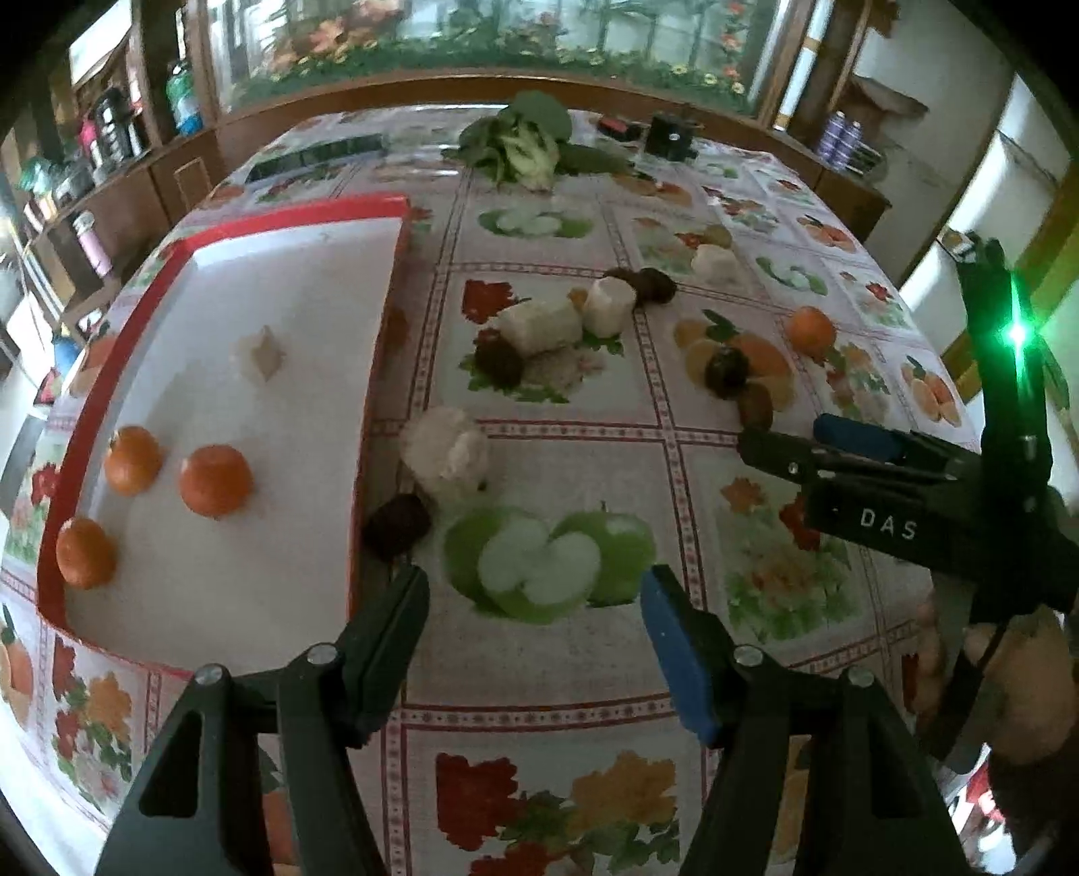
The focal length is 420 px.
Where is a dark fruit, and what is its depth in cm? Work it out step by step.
Position in the image: (398, 525)
Edge pixels: (379, 506), (416, 546)
Size in the image = sqrt((416 - 379)^2 + (546 - 506)^2) = 54 px
Actual size ≈ 2.0 cm
Distance = focal length * actual size / size in the image = 420 * 2.0 / 54 = 15.6 cm
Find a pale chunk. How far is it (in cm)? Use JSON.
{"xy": [446, 455], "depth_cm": 14.6}
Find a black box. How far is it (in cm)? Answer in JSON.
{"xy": [671, 138], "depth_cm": 37.4}
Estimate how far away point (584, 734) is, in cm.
12.7
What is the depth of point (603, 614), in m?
0.151
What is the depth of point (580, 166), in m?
0.333
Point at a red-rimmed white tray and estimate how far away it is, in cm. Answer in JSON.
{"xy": [259, 416], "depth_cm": 17.1}
